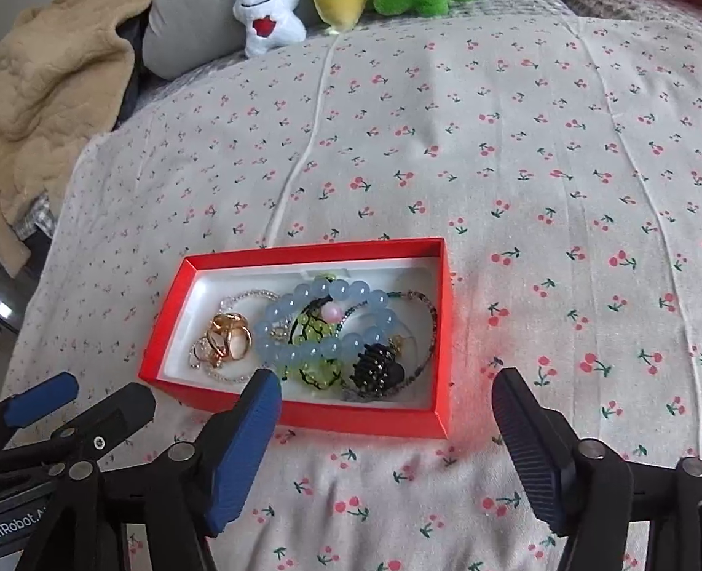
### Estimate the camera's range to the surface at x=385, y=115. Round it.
about 0.34 m

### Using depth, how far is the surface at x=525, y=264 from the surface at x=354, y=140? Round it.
about 0.21 m

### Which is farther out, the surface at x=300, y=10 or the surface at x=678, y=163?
the surface at x=300, y=10

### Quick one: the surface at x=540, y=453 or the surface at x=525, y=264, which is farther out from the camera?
the surface at x=525, y=264

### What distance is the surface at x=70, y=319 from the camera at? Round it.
about 0.37 m

